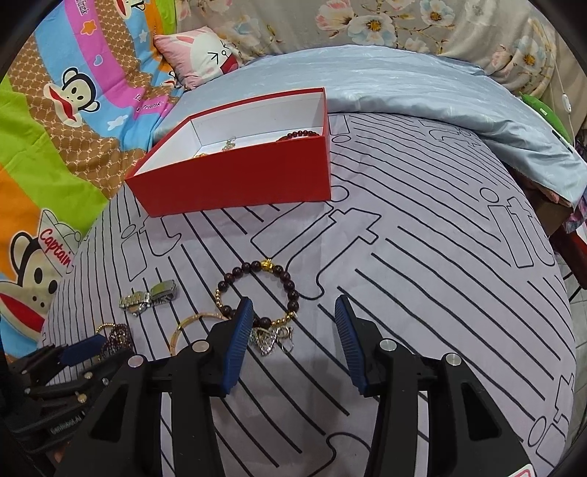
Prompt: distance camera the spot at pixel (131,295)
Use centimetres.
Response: 17.7 centimetres

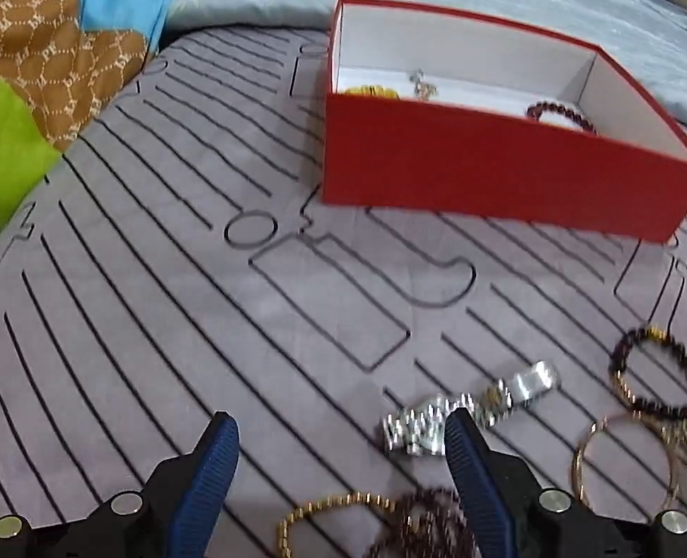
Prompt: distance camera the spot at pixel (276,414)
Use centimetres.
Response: 15.6 centimetres

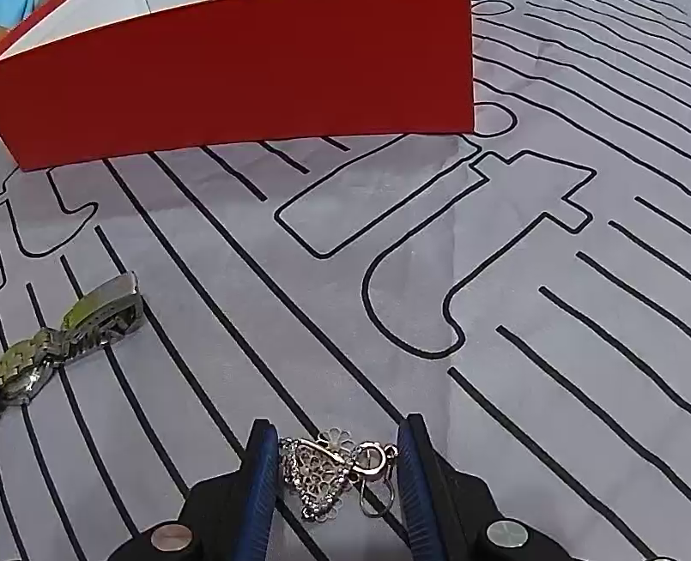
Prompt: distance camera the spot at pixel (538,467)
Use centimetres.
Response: 11.6 centimetres

